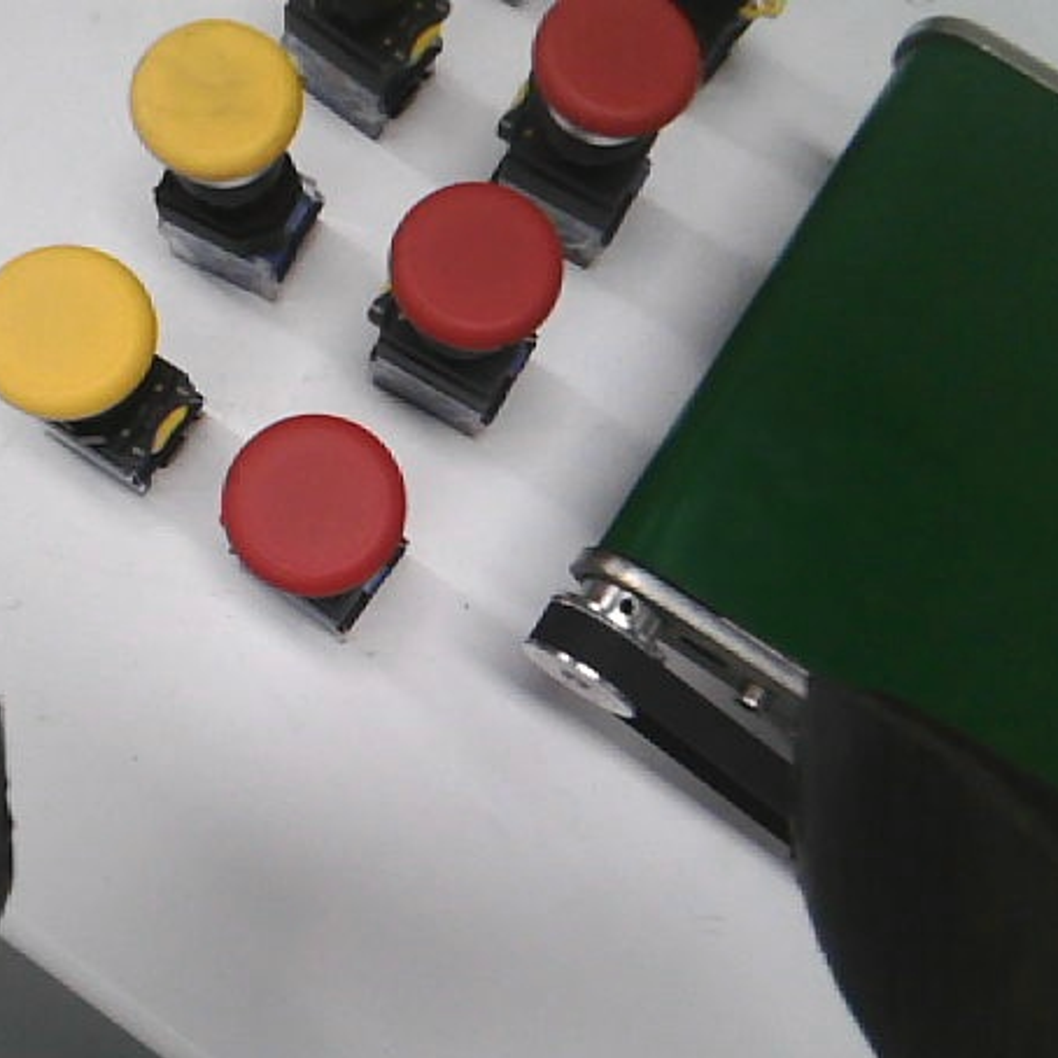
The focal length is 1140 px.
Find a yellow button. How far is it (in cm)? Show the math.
Pixel: (64, 315)
Edges: (65, 245), (65, 418)
Apparent size = 418 − 245 = 173 px
Actual size ≈ 3.7 cm
Distance from the camera = focal length × actual size / apparent size = 1140 × 3.7 / 173 = 24.4 cm
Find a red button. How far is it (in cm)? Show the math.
Pixel: (313, 490)
Edges: (222, 505), (404, 505)
Apparent size = 404 − 222 = 182 px
Actual size ≈ 3.7 cm
Distance from the camera = focal length × actual size / apparent size = 1140 × 3.7 / 182 = 23.2 cm
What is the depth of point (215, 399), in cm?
31.3
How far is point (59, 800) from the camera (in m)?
0.29
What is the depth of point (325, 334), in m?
0.32
